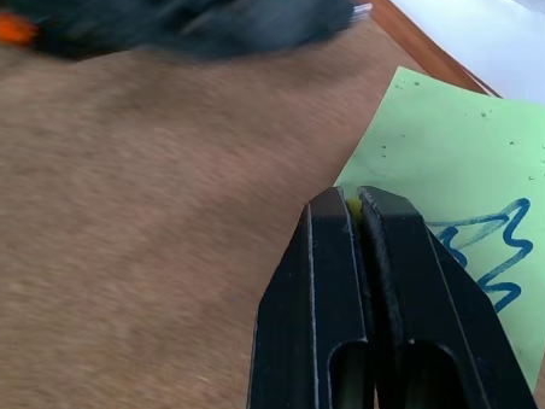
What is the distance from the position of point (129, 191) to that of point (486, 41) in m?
0.236

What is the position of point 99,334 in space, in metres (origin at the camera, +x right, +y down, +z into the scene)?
(-0.062, 0.047, 0.177)

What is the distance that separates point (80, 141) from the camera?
0.728ft

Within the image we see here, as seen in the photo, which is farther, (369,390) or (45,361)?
(45,361)

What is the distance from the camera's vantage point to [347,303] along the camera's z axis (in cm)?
6.3

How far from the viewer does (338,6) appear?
0.393ft

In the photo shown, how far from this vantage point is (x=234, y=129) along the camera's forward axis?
0.758ft

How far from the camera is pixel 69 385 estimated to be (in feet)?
0.550

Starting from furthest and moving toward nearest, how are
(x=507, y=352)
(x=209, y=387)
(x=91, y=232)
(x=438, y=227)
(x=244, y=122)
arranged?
(x=244, y=122) > (x=91, y=232) > (x=209, y=387) > (x=438, y=227) > (x=507, y=352)

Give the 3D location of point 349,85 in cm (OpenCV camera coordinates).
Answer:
(4.1, -6.4, 25.2)

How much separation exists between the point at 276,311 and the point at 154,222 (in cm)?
14.4

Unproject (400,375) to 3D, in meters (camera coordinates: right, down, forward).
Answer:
(0.017, 0.022, 0.062)

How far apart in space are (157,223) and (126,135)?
5.1 cm

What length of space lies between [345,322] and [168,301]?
0.135 meters

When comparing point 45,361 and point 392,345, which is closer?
point 392,345

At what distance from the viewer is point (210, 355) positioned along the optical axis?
0.575 feet

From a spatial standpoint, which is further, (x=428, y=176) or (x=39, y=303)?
(x=39, y=303)

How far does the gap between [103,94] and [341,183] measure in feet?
0.524

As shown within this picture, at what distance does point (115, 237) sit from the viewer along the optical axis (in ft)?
0.648

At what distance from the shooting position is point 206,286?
0.619 feet

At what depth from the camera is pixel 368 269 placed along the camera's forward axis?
0.246 feet

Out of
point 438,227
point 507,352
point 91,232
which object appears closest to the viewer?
point 507,352
